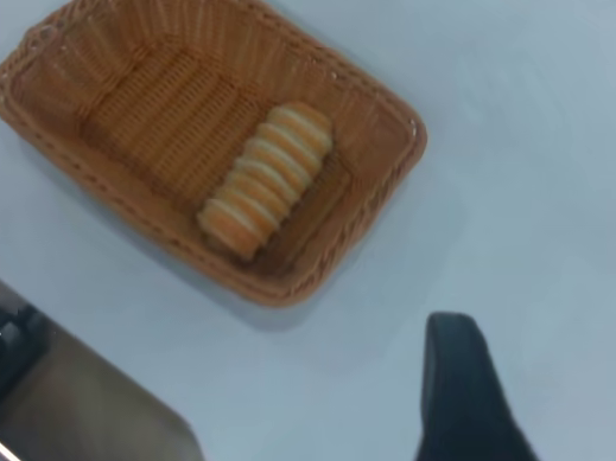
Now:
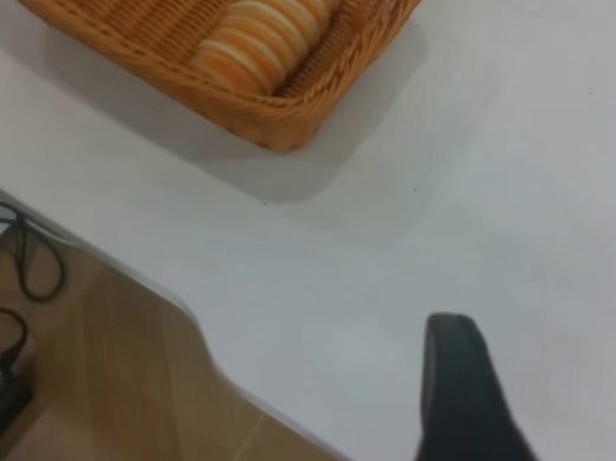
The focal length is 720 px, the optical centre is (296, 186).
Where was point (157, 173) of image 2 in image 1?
[168, 303]
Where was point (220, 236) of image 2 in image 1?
[218, 365]
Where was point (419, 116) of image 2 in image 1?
[393, 255]
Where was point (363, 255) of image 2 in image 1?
[335, 388]
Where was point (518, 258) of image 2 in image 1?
hidden
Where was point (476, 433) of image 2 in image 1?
on the gripper
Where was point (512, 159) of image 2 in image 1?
[467, 301]
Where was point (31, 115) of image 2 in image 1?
[63, 243]
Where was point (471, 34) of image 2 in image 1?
[446, 174]
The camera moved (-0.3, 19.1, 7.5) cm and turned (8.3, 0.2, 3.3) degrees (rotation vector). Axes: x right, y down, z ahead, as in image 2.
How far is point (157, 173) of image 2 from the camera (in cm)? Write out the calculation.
Match in image 1: (168, 303)
Lens distortion: small
Corrected for the turn = (168, 303) rotated by (-8.3, -0.2, -3.3) degrees = (171, 421)
Shift in y = 421 - 173 = 248 px
Pixels from centre = 421 - 186 = 235 px
Depth = (focal length × move down - pixels from centre × move ahead) / shift = (720 × 19.1 - 235 × 7.5) / 248 = (13752 - 1762.5) / 248 = 11989.5 / 248 = 48.3 cm
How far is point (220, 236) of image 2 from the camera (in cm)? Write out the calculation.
Match in image 1: (218, 365)
Lens distortion: small
Corrected for the turn = (218, 365) rotated by (-8.3, -0.2, -3.3) degrees = (226, 485)
Shift in y = 485 - 236 = 249 px
Pixels from centre = 485 - 186 = 299 px
Depth = (focal length × move down - pixels from centre × move ahead) / shift = (720 × 19.1 - 299 × 7.5) / 249 = (13752 - 2242.5) / 249 = 11509.5 / 249 = 46.2 cm
